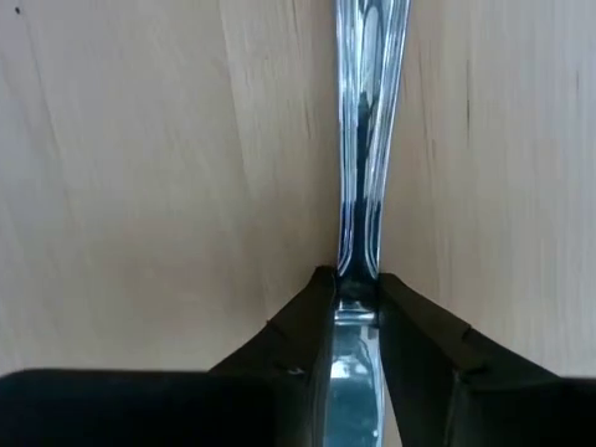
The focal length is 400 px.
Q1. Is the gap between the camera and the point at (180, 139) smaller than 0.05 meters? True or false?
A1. false

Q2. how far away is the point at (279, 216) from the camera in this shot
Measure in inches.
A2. about 3.5 inches

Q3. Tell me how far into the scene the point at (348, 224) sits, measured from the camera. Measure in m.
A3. about 0.091 meters

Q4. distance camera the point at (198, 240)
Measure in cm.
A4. about 9.1 centimeters

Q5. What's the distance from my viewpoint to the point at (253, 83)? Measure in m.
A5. about 0.084 meters

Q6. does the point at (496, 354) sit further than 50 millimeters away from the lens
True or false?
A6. true

